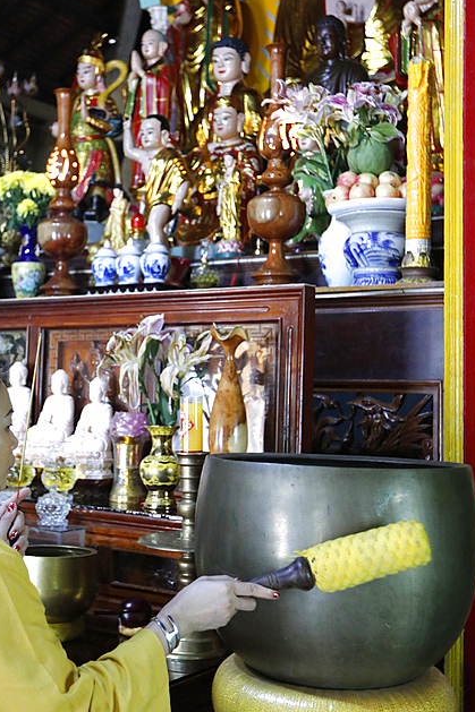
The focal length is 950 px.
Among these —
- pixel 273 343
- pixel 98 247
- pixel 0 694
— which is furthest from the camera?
pixel 98 247

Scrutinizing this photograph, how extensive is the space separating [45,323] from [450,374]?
1.11 m

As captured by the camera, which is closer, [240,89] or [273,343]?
[273,343]

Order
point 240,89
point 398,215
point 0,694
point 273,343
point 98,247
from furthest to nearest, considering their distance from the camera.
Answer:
point 240,89
point 98,247
point 398,215
point 273,343
point 0,694

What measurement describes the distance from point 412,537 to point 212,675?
0.67 metres

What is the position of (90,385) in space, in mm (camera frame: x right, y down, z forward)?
(-365, 73, 2338)

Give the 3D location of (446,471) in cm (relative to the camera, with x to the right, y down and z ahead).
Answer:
(24, 14, 114)

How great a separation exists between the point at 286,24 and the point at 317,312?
85.1 inches

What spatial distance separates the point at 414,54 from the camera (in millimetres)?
3261

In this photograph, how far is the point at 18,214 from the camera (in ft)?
10.1

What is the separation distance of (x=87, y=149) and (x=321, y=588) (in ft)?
10.2

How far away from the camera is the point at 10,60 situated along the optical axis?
6.45 metres

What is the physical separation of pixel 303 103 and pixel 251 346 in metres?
0.87

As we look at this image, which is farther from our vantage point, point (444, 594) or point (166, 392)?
point (166, 392)

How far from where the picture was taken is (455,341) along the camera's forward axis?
175 cm

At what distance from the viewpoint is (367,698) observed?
1.14 meters

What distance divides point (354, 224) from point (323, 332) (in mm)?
323

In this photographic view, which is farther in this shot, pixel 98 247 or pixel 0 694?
pixel 98 247

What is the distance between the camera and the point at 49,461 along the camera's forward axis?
86.6 inches

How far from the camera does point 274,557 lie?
112cm

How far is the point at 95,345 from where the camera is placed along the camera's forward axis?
2356 mm

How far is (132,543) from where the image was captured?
1977 millimetres

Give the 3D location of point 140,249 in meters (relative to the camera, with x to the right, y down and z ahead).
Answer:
(-0.27, -0.30, 2.63)
